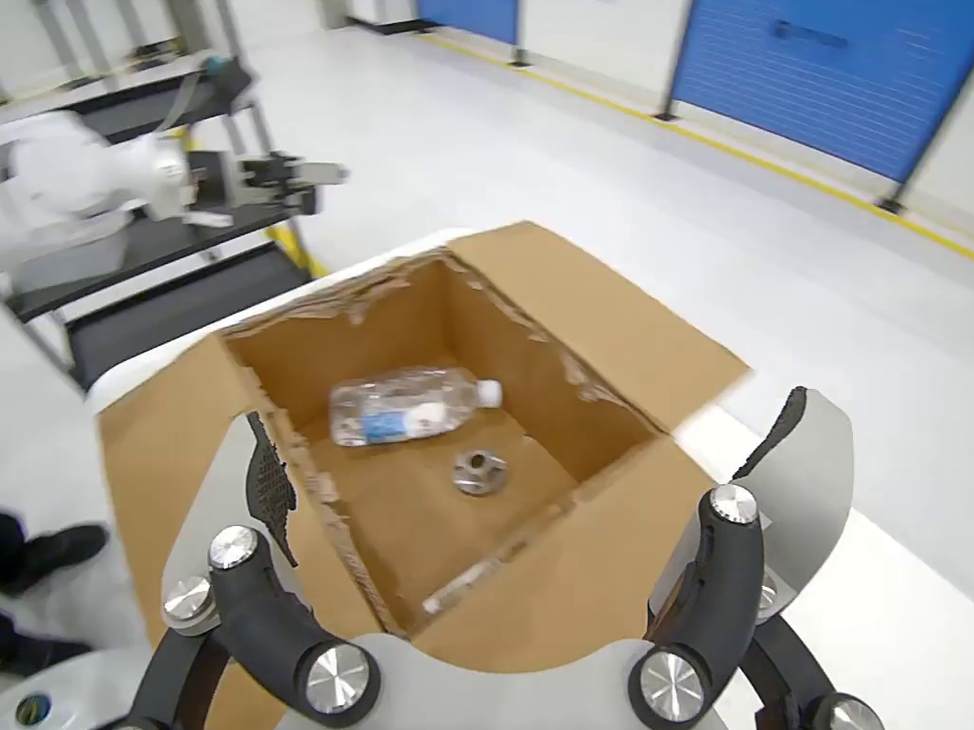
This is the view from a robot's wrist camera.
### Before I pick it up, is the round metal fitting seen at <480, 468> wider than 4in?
No

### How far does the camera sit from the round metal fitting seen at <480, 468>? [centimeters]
47.2cm from the camera.

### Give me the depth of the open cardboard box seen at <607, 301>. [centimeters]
I'd estimate 43.9cm.

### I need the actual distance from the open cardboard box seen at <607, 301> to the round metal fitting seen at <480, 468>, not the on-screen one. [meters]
Around 0.209m.

